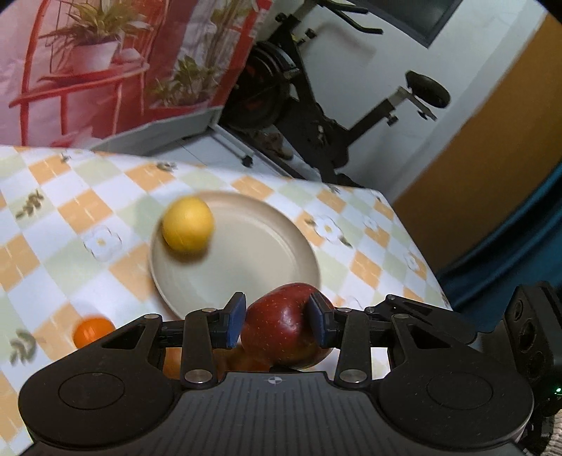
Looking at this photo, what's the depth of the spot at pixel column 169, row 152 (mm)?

Around 1107 millimeters.

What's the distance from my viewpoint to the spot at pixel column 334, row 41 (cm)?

Around 107.6 centimeters.

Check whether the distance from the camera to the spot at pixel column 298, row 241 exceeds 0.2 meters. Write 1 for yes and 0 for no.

1

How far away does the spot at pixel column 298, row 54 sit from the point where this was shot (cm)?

Around 97.5 centimeters.

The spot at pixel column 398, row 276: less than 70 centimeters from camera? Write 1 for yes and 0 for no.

1

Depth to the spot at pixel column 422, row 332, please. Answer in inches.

Around 3.2 inches.

